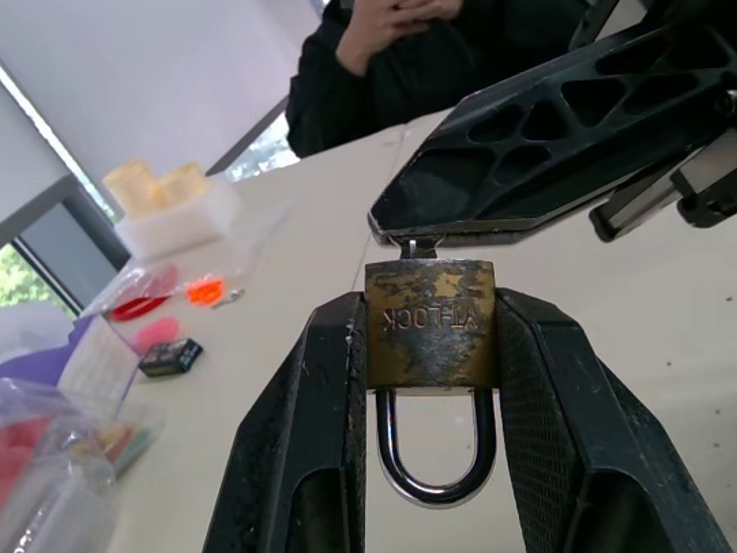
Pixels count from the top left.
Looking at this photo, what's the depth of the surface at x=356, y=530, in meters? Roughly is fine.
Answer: 0.06
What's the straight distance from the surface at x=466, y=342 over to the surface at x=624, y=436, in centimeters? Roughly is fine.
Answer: 3
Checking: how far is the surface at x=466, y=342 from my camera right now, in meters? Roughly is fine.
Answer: 0.09
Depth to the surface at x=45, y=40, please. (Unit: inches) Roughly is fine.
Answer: 34
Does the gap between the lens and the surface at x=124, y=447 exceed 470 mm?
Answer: No
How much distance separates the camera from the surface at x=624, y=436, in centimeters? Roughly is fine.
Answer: 6
